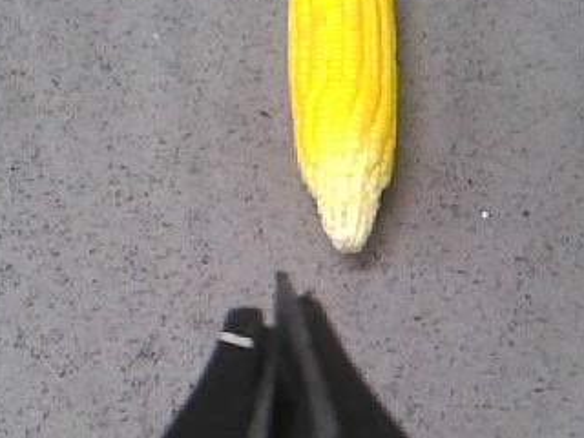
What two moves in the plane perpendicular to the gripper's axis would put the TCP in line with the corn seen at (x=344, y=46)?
3.0 cm right and 3.3 cm down

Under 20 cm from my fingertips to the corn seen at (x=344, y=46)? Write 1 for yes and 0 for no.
0

